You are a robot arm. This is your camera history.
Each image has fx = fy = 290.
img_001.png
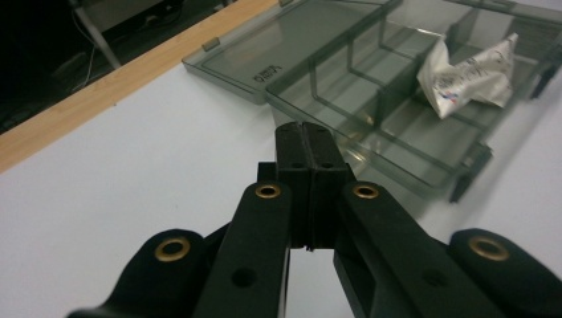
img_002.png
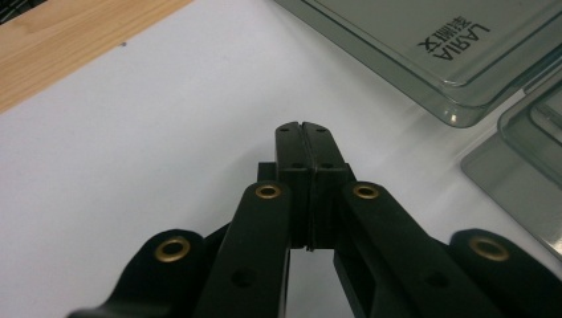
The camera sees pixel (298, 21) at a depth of 6 inches.
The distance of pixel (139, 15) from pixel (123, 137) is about 4 inches.
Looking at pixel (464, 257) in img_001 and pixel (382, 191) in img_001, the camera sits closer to pixel (464, 257) in img_001.
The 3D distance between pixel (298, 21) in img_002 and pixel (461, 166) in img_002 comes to 4 inches.
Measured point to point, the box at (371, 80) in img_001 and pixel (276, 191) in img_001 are 8 inches apart.
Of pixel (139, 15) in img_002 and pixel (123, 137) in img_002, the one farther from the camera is pixel (139, 15) in img_002.
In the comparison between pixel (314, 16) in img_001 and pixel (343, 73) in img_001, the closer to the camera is pixel (343, 73) in img_001.
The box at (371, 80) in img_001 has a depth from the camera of 10 inches.
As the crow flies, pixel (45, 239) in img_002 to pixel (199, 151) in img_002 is 3 inches.
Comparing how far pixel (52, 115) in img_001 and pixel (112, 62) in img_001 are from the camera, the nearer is pixel (52, 115) in img_001.
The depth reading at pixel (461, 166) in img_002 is 4 inches.
